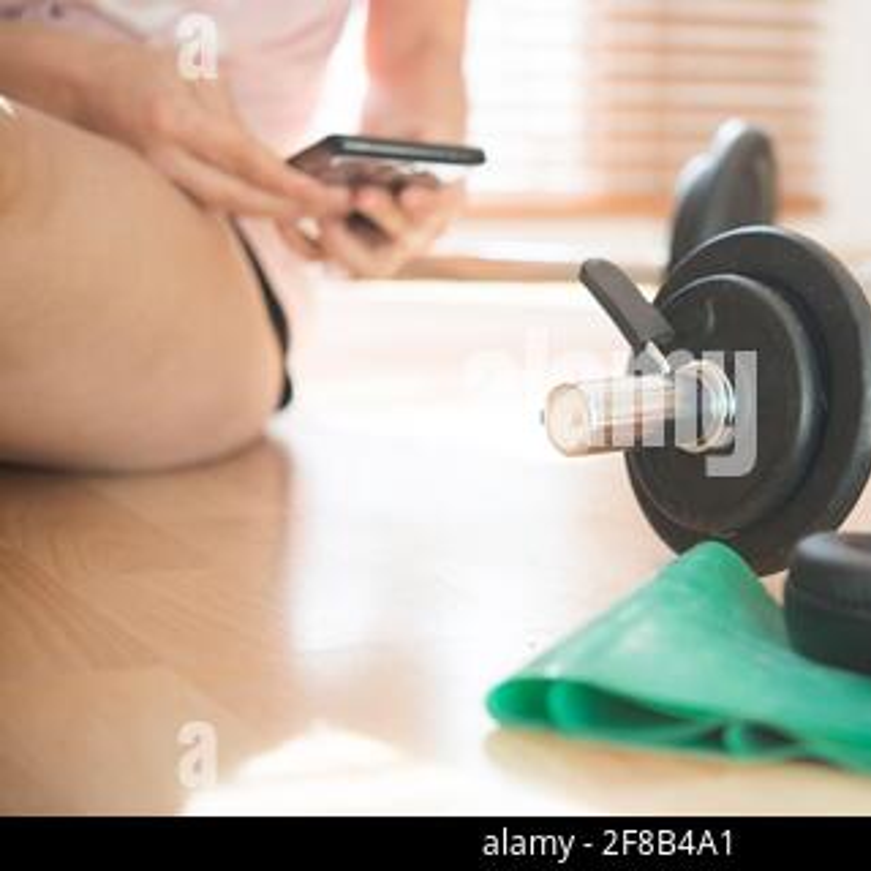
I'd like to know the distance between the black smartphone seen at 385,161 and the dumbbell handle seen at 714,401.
Estimated: 1.6 feet.
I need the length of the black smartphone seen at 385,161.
It comes to about 0.4 feet.
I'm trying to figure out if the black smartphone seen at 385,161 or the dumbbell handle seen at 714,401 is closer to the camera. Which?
The dumbbell handle is closer.
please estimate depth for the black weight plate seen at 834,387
Roughly 4.1 feet.
